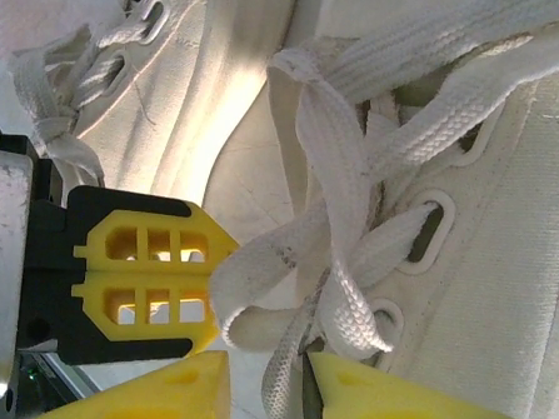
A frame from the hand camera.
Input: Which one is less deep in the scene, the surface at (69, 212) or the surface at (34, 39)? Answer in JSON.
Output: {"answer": "surface at (69, 212)"}
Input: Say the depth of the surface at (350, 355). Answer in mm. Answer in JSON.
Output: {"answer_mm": 128}
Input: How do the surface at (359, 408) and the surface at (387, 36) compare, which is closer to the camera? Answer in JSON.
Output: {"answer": "surface at (359, 408)"}
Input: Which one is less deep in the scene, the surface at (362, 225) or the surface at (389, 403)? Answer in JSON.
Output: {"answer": "surface at (389, 403)"}
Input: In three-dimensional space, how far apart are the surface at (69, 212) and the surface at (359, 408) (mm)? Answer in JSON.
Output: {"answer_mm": 104}
